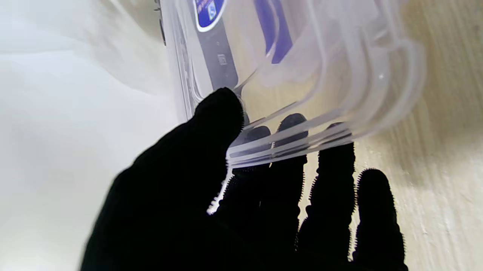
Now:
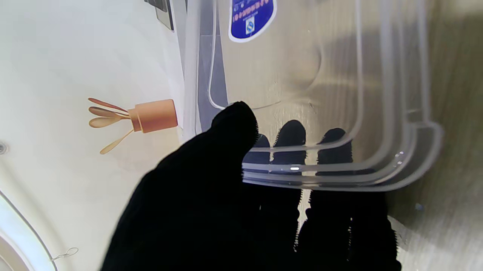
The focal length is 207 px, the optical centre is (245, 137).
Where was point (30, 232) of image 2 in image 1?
out of view
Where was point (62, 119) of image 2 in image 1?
out of view
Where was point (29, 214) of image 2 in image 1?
out of view
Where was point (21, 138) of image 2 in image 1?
out of view
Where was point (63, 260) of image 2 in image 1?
out of view
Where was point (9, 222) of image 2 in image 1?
out of view
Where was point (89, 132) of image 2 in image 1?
out of view
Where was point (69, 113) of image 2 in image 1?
out of view
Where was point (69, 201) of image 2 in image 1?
out of view
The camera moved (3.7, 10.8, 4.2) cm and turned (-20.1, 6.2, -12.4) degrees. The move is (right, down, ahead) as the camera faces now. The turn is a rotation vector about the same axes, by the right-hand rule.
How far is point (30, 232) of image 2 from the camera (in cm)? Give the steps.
Match in image 1: out of view, so can't triangulate
Depth by eye ≈ 40.9 cm
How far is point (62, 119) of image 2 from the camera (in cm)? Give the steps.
Match in image 1: out of view, so can't triangulate
Depth by eye ≈ 38.7 cm
